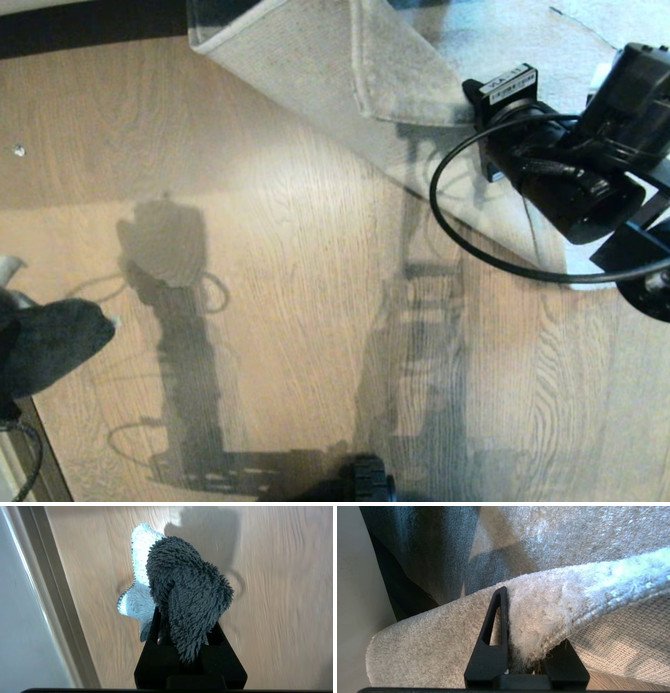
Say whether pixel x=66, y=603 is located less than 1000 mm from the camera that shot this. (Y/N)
Y.
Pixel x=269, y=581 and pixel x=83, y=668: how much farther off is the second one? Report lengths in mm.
118 mm.
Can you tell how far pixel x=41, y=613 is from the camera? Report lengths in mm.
367 mm.
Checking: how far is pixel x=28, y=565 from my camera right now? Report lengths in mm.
336 mm.
